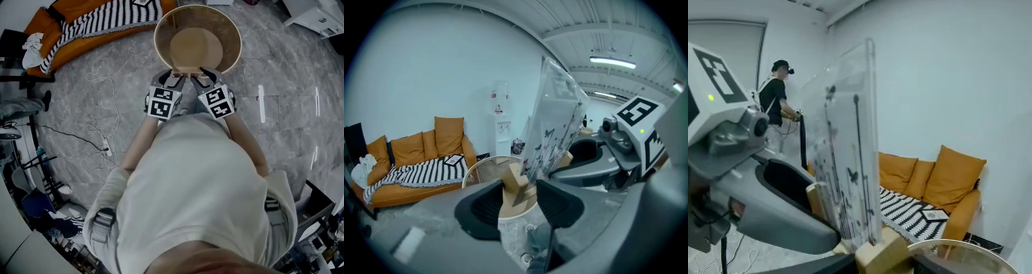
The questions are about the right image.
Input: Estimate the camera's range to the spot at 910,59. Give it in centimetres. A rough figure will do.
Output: I'd say 149 cm.
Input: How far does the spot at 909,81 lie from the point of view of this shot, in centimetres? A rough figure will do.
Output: Approximately 150 cm.
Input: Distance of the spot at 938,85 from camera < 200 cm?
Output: yep
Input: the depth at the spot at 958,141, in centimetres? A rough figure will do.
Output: Estimated at 111 cm.
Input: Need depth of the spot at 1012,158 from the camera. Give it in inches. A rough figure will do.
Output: Somewhere near 30 in.
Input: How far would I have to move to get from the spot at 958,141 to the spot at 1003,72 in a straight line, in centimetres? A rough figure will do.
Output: Roughly 65 cm in a straight line.
